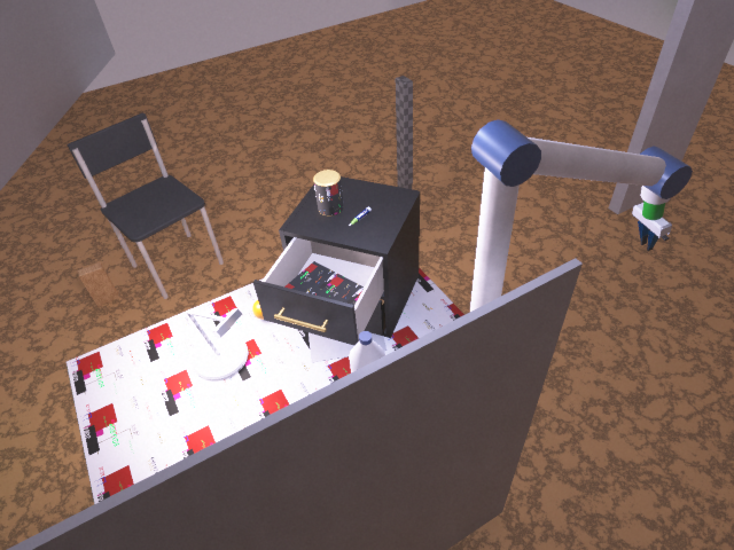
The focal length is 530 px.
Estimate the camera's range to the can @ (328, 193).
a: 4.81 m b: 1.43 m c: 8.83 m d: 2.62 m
b
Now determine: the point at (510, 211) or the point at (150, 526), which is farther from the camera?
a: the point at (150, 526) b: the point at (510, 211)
b
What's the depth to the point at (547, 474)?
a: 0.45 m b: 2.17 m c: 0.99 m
b
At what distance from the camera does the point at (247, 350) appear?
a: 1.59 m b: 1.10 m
a
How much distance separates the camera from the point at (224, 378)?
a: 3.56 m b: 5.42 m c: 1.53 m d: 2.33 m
c
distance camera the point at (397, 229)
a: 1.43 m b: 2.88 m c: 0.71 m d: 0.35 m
a
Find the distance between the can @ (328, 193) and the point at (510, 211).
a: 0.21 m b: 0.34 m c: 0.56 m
c
